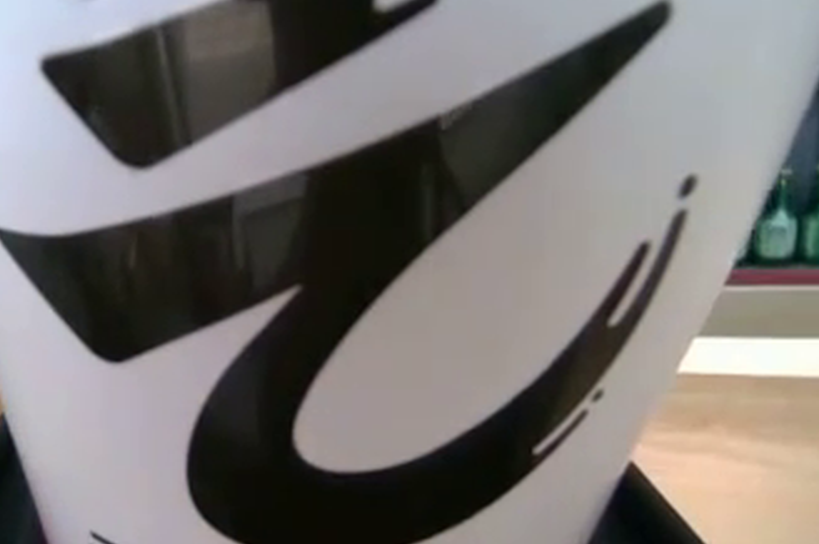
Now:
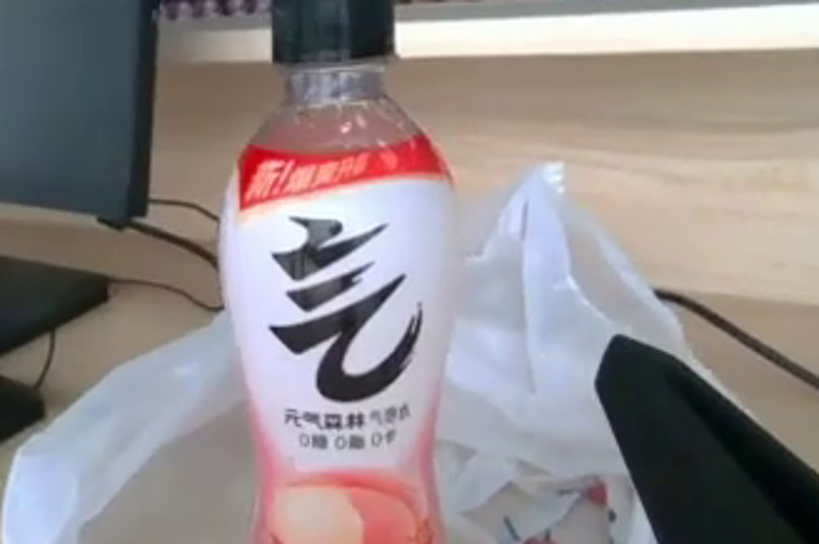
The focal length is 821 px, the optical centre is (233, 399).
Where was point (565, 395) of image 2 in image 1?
out of view
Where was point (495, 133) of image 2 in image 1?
hidden
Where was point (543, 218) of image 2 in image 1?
hidden
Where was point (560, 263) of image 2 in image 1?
out of view
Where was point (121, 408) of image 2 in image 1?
out of view
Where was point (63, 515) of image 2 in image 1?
out of view
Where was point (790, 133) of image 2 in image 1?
hidden
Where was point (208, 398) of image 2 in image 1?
out of view
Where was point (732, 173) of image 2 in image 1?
hidden
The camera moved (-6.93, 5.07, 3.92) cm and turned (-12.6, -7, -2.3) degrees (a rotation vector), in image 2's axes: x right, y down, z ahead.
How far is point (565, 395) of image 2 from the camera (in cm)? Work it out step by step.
Match in image 1: out of view, so can't triangulate
Depth: about 36.5 cm
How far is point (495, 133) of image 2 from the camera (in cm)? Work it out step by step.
Match in image 1: hidden, so can't triangulate
Depth: about 55.0 cm
